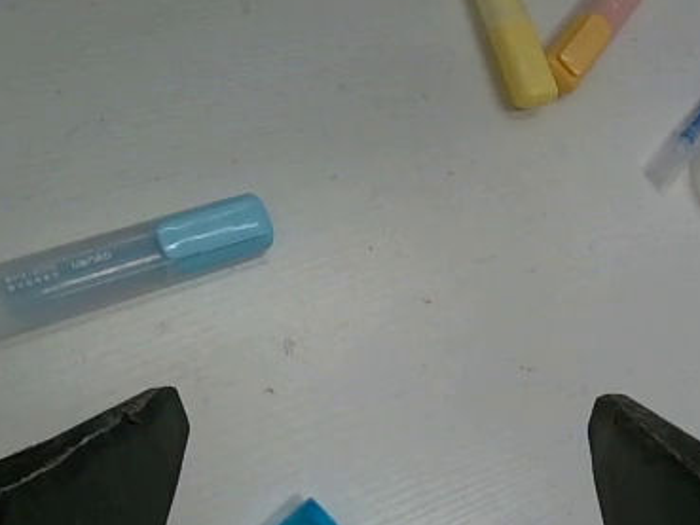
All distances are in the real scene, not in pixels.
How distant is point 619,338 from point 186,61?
236 mm

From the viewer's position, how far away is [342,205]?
1.076ft

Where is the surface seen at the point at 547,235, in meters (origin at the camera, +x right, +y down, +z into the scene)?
(0.096, -0.013, 0.358)

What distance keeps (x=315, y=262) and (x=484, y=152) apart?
0.342ft

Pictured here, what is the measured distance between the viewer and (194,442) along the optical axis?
0.922ft

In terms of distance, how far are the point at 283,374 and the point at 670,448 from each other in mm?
210

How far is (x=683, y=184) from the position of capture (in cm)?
39.7

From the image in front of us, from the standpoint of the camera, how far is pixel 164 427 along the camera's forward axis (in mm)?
142

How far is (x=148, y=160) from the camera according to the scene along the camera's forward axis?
0.306 meters

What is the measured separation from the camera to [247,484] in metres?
0.283

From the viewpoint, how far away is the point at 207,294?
0.299 m

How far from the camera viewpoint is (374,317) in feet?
1.044

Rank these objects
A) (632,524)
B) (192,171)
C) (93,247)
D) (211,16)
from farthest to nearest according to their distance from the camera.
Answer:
(211,16)
(192,171)
(93,247)
(632,524)

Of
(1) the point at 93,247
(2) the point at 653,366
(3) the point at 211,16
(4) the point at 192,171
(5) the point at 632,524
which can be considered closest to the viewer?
(5) the point at 632,524

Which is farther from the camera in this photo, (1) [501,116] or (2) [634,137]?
(2) [634,137]

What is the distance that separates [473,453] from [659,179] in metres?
0.188

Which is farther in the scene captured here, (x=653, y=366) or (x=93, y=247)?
(x=653, y=366)

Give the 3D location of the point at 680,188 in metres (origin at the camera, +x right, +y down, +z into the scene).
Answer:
(0.180, -0.041, 0.396)

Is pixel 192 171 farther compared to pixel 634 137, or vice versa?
pixel 634 137

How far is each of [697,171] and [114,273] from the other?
305 mm

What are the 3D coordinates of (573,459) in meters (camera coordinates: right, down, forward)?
(0.103, 0.091, 0.330)

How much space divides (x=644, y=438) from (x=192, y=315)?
21.3 cm

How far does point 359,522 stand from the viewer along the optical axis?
11.50 inches
